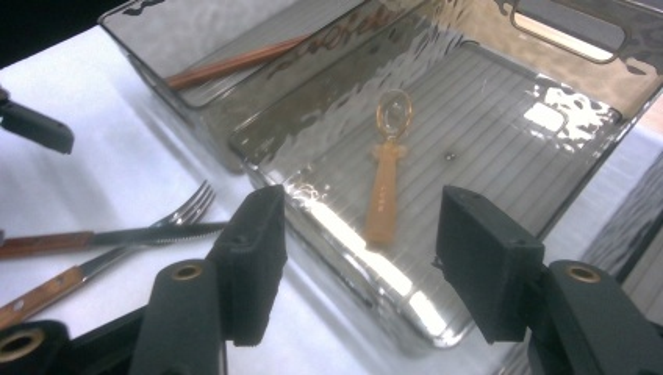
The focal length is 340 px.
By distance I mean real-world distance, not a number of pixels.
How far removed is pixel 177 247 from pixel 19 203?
0.484ft

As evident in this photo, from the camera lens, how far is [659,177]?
0.204 m

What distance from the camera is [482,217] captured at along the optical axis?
0.081 meters

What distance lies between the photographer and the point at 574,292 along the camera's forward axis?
6.0cm

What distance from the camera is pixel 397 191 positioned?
0.819 feet

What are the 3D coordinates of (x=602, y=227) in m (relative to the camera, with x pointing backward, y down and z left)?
(-0.227, 0.027, -0.183)

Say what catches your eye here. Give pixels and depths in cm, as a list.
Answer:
- small amber spoon-like utensil (387, 183): 24.4 cm

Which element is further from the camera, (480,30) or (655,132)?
(480,30)

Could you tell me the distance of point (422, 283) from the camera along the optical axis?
0.709ft

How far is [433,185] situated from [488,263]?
0.592 ft

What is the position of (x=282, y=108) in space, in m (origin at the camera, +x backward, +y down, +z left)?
(-0.208, -0.048, 0.030)

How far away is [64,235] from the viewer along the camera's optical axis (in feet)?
0.796

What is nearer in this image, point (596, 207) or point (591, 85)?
point (596, 207)

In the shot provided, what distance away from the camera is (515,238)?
0.238ft

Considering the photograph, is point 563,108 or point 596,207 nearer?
point 596,207

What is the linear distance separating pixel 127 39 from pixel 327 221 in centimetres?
23.3

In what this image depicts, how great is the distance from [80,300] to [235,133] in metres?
0.161

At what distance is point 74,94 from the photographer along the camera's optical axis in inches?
13.23
